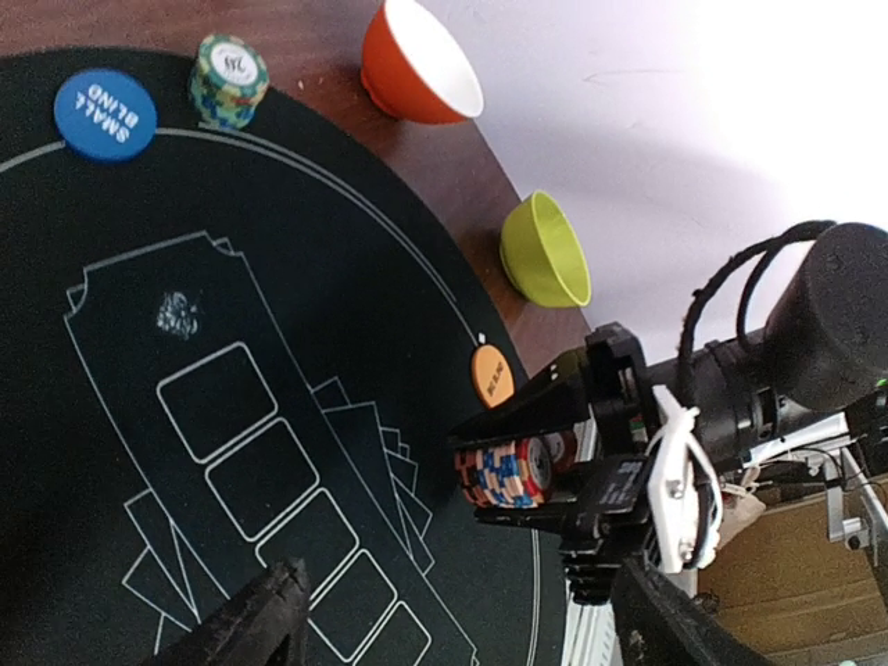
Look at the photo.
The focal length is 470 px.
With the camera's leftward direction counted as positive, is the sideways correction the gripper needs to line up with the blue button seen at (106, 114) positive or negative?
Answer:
positive
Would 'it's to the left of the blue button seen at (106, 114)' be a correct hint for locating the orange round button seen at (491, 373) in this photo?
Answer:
no
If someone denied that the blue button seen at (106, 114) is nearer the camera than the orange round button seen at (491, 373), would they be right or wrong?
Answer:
wrong
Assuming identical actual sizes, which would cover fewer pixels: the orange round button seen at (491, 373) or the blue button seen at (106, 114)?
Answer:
the orange round button
